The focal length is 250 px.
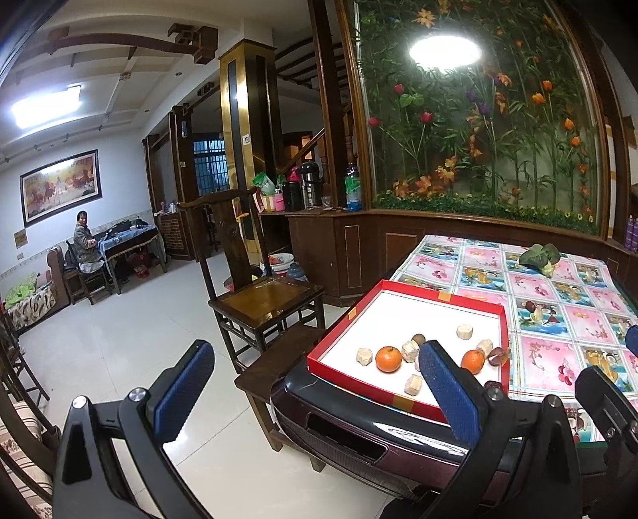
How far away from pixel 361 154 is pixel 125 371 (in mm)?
2124

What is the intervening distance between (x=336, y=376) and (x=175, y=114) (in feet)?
12.166

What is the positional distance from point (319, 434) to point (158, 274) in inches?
137.65

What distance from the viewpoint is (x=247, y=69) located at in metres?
1.550

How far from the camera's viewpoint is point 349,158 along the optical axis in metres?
1.648

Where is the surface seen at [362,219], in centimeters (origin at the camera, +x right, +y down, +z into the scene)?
(29.8, -32.6, 156.9)

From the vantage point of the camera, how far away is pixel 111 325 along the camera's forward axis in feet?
5.570

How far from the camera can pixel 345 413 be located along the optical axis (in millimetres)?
229

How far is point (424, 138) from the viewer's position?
1220 millimetres

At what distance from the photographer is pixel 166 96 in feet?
8.061

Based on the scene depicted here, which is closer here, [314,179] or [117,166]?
[314,179]

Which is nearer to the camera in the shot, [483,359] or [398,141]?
[483,359]

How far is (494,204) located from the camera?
1128 mm

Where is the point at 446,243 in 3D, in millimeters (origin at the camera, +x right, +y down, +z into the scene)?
(418, -84, 719)

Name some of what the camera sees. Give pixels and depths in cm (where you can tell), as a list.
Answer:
- person (85, 243)
- low stool (278, 359): 69.6 cm
- wooden chair (258, 296): 107.6 cm

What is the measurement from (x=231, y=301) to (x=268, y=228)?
114.4cm

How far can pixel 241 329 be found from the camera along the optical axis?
3.240 feet

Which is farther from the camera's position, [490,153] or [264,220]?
[264,220]
